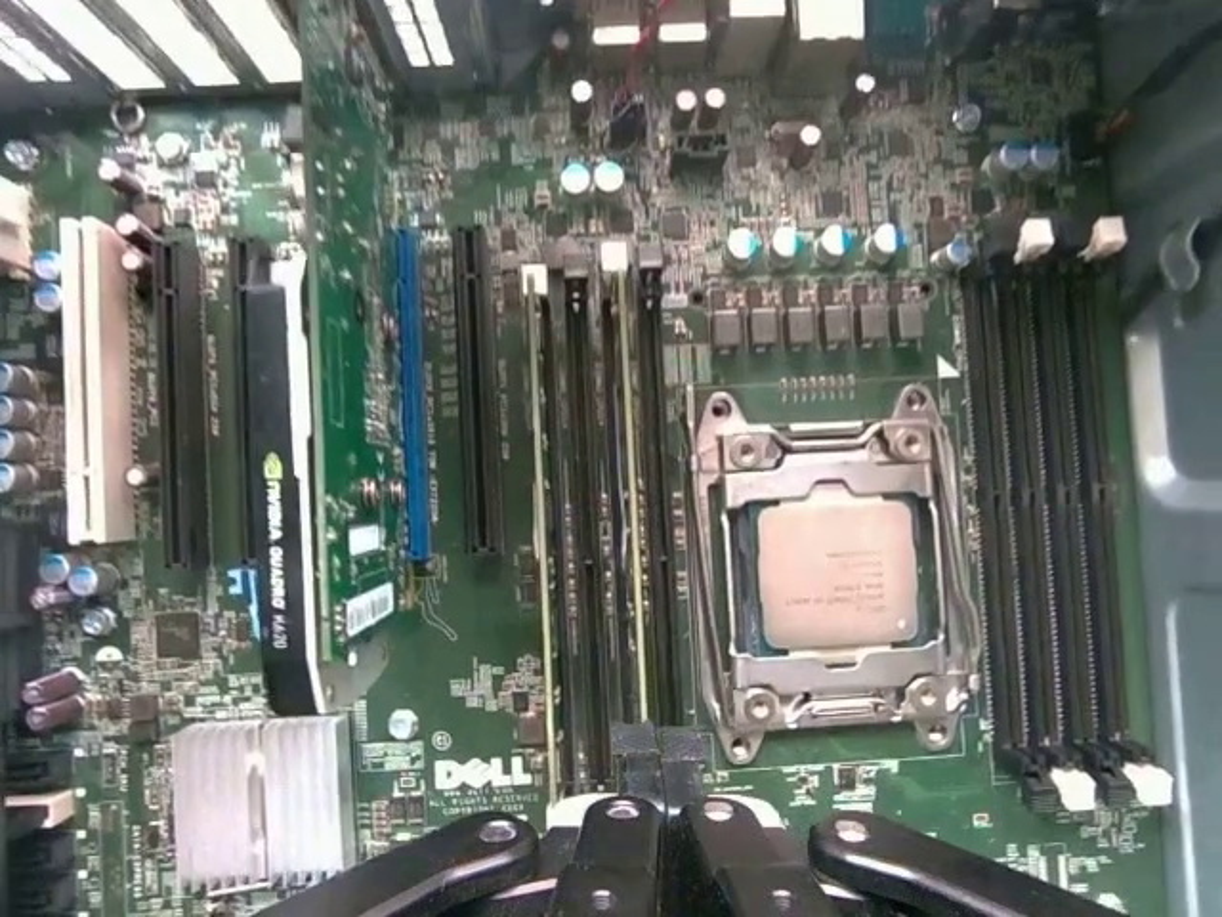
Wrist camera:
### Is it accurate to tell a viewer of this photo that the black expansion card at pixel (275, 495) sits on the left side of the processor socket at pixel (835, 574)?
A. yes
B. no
A

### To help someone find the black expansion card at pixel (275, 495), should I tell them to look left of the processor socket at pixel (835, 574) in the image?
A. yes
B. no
A

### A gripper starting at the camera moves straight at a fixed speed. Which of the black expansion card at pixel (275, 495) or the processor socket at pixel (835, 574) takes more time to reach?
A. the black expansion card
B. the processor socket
B

